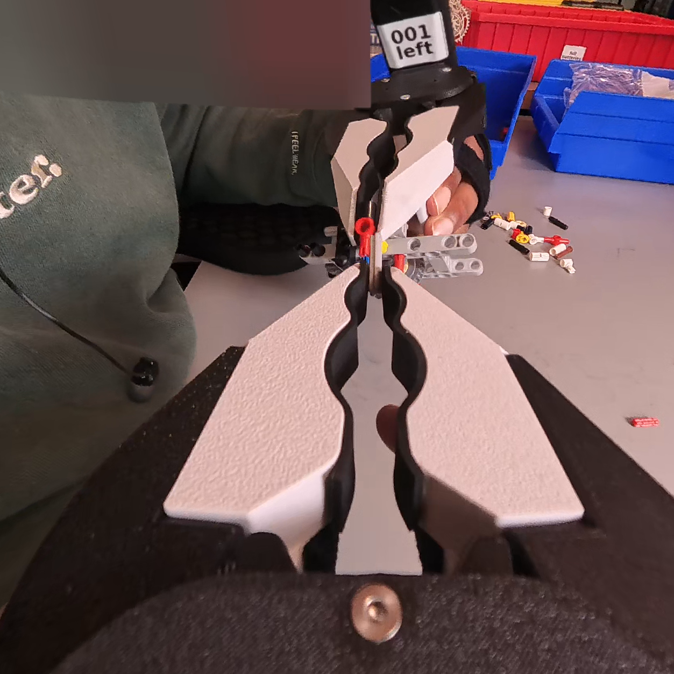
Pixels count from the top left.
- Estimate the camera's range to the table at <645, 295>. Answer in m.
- I'd say 0.345 m.
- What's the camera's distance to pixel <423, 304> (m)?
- I'd say 0.109 m.
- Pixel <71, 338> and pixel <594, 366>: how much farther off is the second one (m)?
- I'd say 0.067 m.
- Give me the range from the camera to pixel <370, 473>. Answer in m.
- It's roughly 0.236 m from the lens.
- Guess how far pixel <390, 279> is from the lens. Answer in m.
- Maybe 0.123 m.
